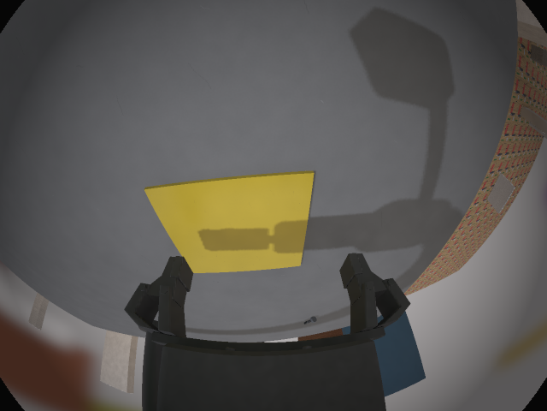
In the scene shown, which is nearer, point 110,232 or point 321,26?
point 321,26

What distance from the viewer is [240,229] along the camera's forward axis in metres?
0.132

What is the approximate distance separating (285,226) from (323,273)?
0.314 feet

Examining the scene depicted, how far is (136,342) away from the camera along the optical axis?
4.287ft

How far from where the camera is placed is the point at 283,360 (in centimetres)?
6.6

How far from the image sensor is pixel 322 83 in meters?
0.076

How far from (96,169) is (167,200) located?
5.4 cm

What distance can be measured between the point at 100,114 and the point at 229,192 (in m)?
0.086

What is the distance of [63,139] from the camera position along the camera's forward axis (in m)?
0.069

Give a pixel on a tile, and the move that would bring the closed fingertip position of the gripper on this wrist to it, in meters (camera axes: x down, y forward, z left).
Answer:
[237, 220], offset (-0.029, 0.005, 0.019)

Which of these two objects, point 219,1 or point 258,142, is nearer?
point 219,1

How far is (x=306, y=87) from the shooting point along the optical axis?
7.7cm

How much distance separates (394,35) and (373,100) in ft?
0.122

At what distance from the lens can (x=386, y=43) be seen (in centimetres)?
6.1

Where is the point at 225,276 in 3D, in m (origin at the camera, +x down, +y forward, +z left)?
(0.068, 0.181, 0.046)

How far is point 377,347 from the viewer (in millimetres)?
1420

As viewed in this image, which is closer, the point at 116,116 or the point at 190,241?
the point at 116,116

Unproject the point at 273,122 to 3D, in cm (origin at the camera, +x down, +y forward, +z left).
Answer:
(-3.8, 8.8, 0.0)
